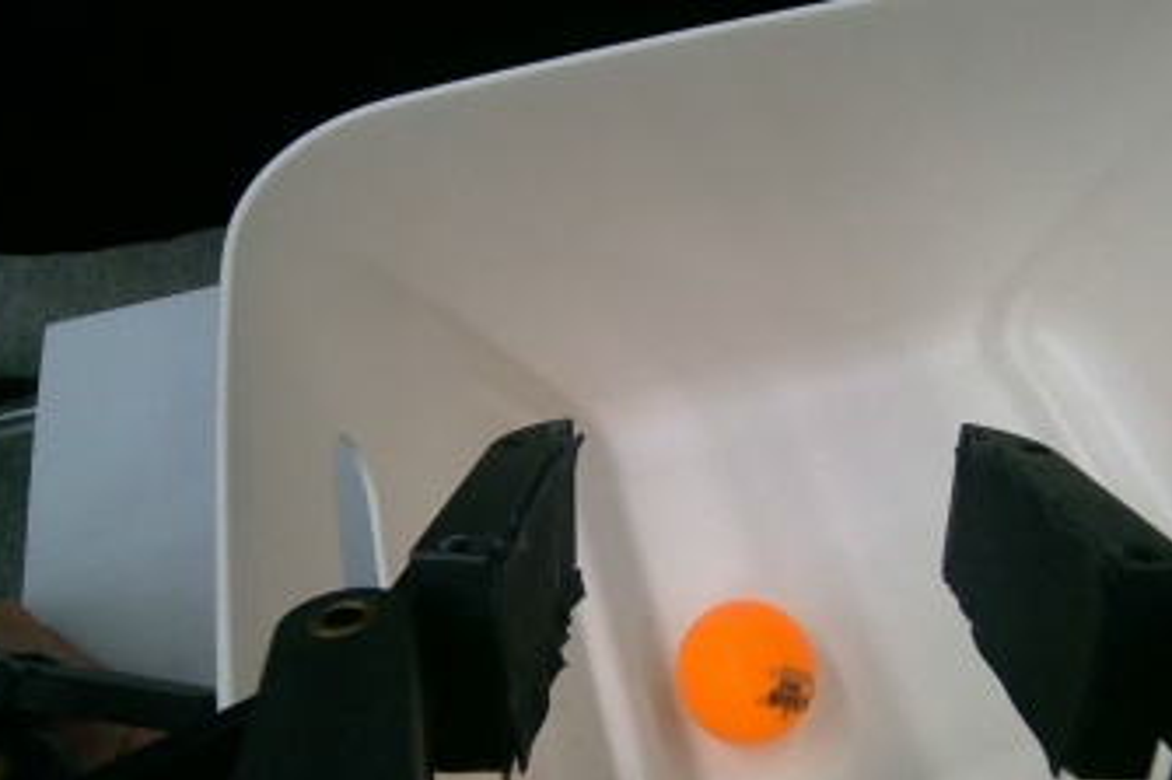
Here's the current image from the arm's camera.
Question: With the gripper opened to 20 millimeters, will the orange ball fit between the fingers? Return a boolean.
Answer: False

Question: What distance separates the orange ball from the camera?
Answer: 222 millimeters

